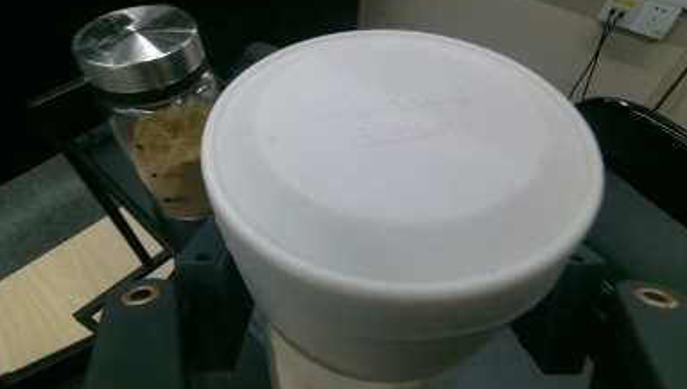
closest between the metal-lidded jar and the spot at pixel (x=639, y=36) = The metal-lidded jar.
